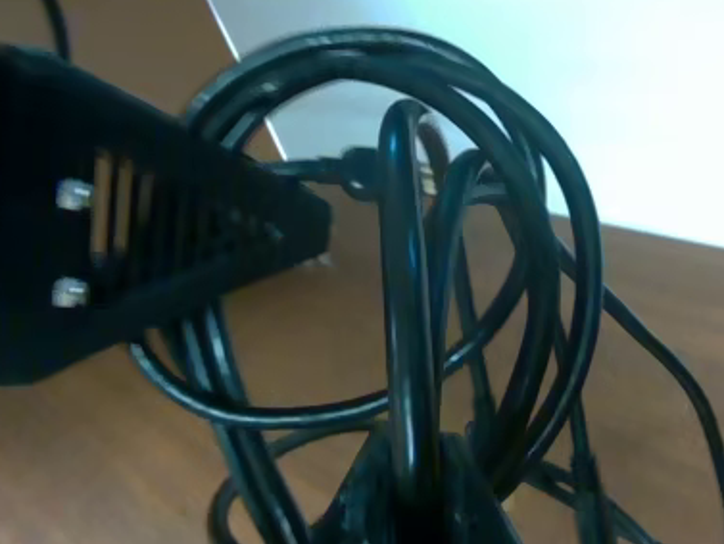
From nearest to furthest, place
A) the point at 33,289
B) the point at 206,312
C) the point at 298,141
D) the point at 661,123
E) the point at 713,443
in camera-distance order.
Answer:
1. the point at 33,289
2. the point at 206,312
3. the point at 713,443
4. the point at 661,123
5. the point at 298,141

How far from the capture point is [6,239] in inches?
4.86

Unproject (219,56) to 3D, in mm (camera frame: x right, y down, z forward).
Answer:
(-227, -348, 1019)

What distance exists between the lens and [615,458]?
0.50 meters

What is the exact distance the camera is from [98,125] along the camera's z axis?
0.13 meters

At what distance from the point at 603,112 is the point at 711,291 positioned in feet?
0.69

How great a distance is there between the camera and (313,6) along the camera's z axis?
82.5 centimetres

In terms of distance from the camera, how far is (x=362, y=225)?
899 mm

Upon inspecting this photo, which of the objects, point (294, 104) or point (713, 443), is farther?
point (294, 104)

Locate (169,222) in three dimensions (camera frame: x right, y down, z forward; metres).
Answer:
(-0.042, -0.011, 0.143)

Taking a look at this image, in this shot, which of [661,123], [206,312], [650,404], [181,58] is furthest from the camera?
[181,58]

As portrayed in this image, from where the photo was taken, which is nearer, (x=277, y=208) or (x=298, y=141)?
(x=277, y=208)

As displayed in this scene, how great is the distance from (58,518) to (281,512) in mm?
628

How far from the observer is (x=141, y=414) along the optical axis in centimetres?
75.6

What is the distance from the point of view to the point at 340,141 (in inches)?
38.92

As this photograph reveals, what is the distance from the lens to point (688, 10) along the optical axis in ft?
1.62

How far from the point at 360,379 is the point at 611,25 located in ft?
1.42

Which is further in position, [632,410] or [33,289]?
[632,410]

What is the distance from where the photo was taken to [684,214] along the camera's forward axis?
2.062ft

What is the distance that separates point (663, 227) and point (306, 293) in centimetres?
44.2

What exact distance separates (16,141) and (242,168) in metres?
0.05

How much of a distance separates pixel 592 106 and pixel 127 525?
622mm

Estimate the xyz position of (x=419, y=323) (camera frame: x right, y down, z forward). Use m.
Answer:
(0.009, 0.008, 0.092)
